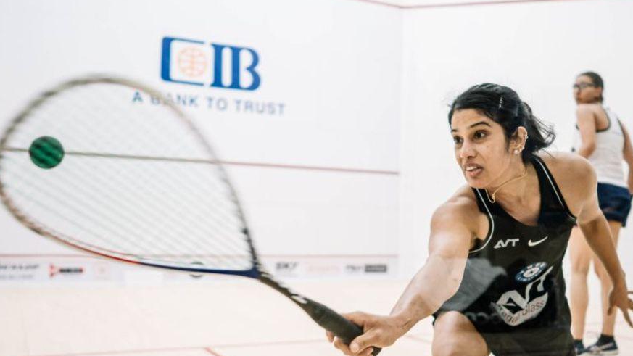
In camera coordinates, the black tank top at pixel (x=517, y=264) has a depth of 265 centimeters.
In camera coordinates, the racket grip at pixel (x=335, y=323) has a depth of 227 centimeters.
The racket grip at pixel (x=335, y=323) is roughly 4 centimeters across.
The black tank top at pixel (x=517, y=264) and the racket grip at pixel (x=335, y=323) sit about 58 centimeters from each other.
